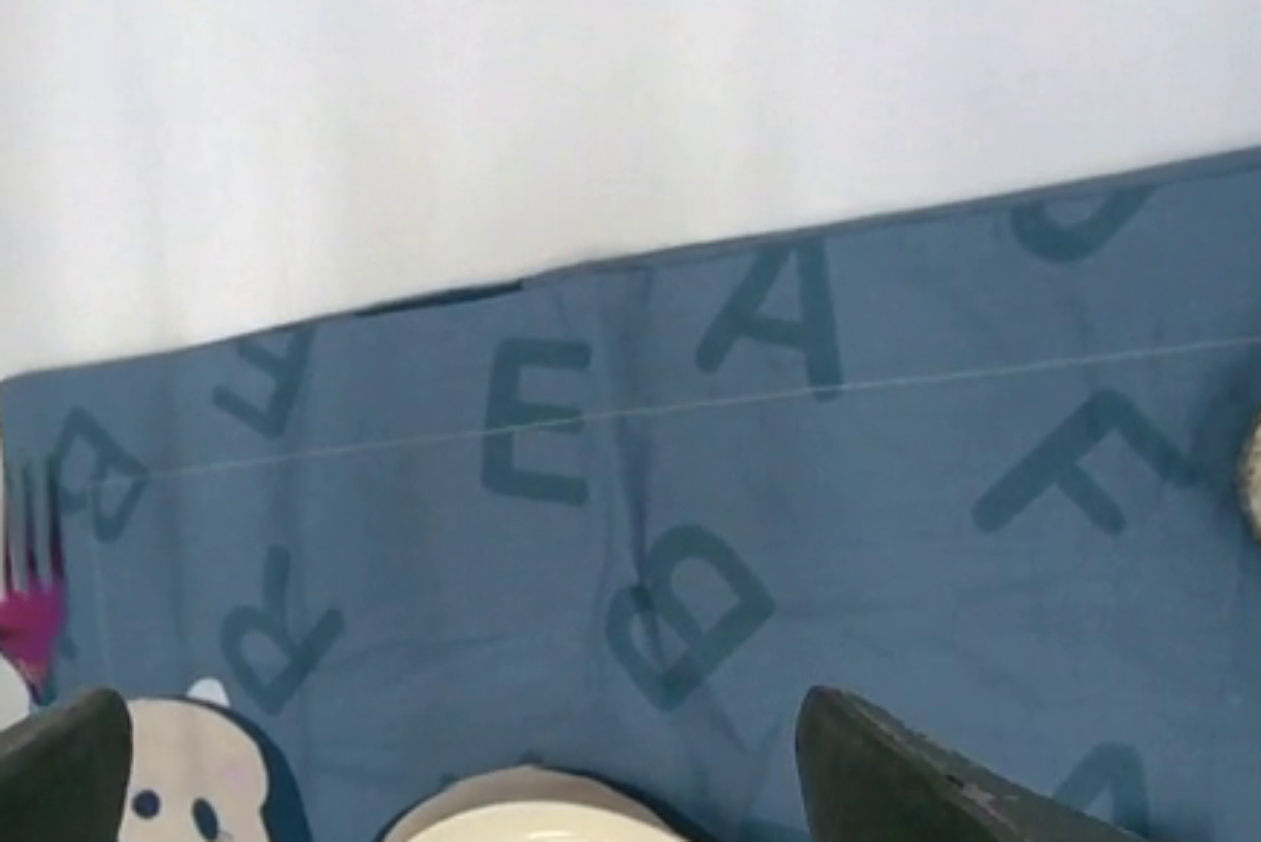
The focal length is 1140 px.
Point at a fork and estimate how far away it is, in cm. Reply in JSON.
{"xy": [21, 617], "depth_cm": 52.7}
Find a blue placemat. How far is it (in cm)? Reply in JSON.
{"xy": [576, 516], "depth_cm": 41.0}
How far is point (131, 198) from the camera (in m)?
0.49
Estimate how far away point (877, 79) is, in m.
0.36
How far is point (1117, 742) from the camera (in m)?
0.34
